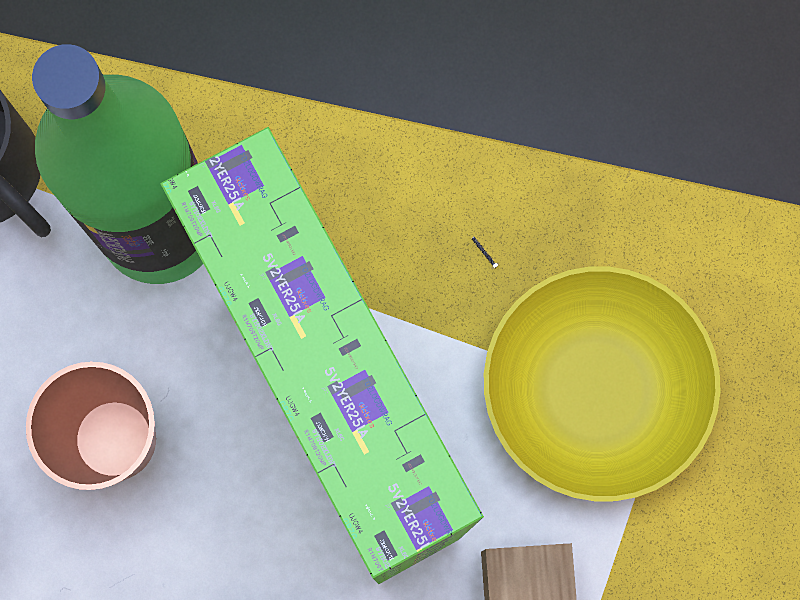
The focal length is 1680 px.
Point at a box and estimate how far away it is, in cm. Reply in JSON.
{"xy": [323, 355], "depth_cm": 73.8}
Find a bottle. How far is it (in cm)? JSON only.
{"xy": [114, 163], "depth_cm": 82.3}
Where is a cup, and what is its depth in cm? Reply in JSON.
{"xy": [91, 426], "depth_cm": 102.0}
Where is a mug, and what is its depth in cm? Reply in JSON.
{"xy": [18, 170], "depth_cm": 100.1}
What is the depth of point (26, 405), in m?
1.026
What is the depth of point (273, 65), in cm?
203.4
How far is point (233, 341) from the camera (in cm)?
103.3
